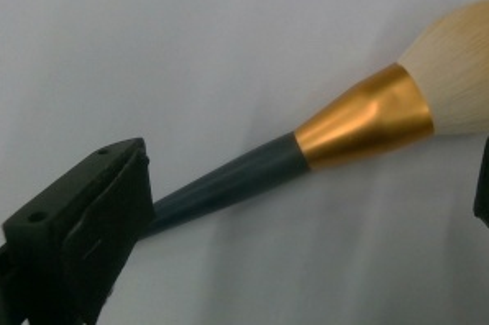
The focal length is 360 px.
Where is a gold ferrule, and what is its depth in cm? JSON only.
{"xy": [376, 119], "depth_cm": 12.3}
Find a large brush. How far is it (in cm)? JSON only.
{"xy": [479, 69], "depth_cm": 11.1}
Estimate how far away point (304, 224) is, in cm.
14.3
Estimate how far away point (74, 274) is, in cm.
6.2
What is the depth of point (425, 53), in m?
0.121
